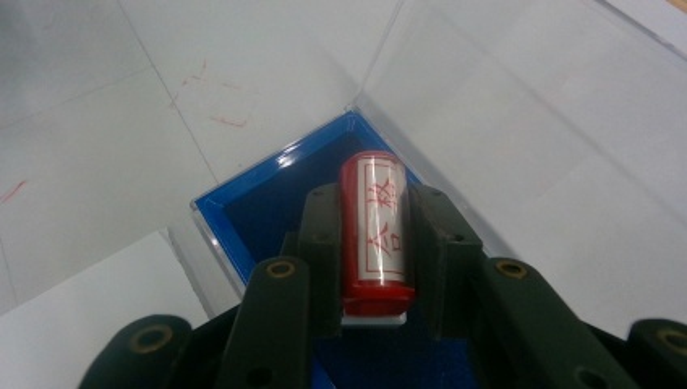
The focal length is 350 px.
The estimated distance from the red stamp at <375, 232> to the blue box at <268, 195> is 7.1 cm.
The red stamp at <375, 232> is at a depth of 9.0 cm.
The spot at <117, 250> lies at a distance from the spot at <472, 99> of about 18.9 cm.
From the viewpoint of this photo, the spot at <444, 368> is 12.2 cm away.
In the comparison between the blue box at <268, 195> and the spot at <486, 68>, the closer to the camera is the blue box at <268, 195>.
